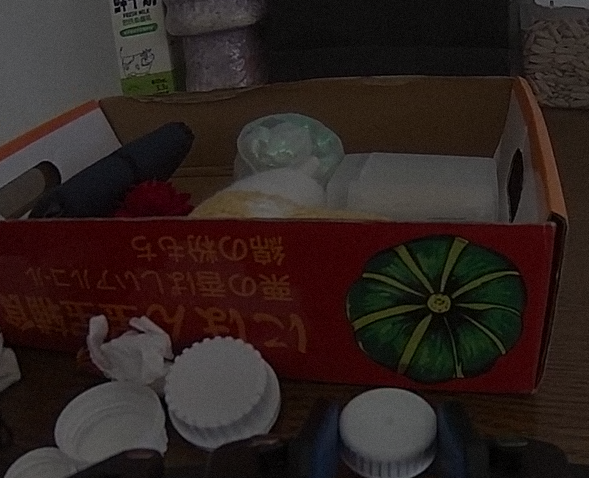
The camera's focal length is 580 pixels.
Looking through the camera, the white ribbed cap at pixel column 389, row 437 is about 12.8 cm away.
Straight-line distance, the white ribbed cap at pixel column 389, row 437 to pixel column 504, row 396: 8.8 cm.
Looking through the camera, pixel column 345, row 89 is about 38.8 cm away.
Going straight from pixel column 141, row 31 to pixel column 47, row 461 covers 60.8 cm.
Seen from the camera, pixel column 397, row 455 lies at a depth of 12.4 cm.
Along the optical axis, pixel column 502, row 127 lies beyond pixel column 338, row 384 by 15.3 cm.
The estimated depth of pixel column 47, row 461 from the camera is 18.3 cm.
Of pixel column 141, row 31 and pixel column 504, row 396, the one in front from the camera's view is pixel column 504, row 396.
